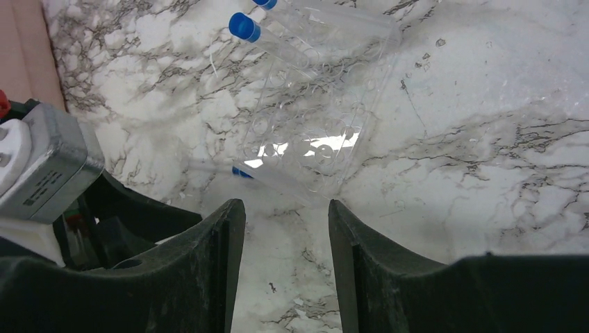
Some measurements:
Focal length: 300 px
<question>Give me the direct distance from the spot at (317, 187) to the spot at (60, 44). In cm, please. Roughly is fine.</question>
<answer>roughly 42 centimeters</answer>
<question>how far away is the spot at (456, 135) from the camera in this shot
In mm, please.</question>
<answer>roughly 198 millimeters</answer>
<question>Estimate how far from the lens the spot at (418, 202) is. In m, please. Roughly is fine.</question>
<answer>roughly 0.21 meters</answer>
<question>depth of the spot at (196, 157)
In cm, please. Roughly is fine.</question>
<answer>roughly 30 centimeters</answer>
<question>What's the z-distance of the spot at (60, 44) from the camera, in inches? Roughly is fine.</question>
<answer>roughly 16 inches</answer>
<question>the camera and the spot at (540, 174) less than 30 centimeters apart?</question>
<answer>yes</answer>
